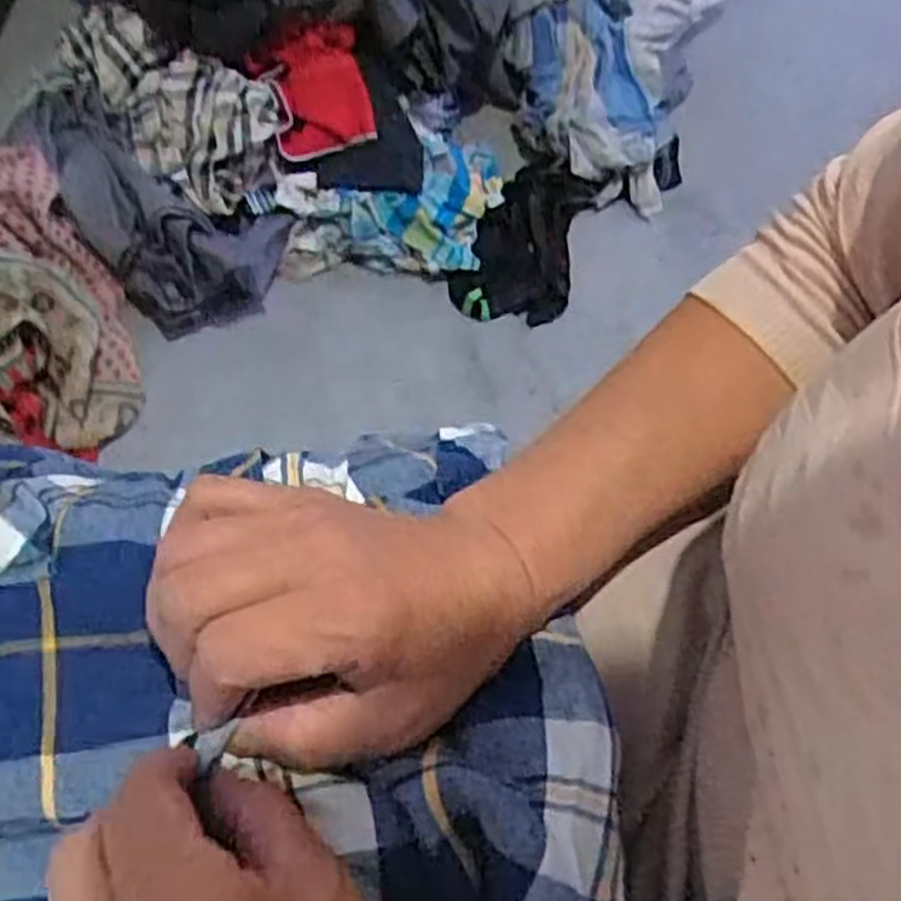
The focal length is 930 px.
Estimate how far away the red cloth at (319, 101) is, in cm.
94.2
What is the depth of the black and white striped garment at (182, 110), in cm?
93.8
